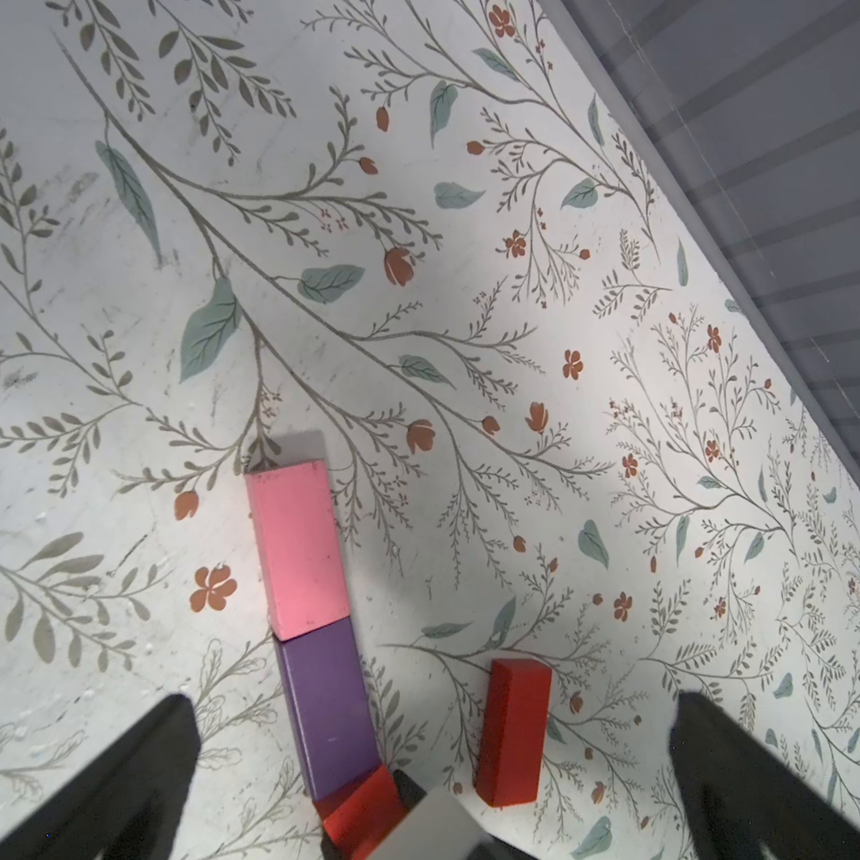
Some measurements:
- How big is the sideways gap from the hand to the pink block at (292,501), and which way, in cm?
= 5.2 to the left
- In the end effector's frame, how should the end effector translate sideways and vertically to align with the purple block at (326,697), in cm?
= 4.0 to the left, 8.1 down
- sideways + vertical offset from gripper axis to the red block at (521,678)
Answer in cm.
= 4.5 to the right, 11.8 down
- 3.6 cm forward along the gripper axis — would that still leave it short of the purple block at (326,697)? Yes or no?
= Yes
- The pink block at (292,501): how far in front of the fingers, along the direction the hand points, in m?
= 0.095
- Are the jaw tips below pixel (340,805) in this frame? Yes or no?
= No
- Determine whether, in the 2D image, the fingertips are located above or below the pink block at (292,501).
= Below
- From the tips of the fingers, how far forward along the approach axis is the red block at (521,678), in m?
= 0.102
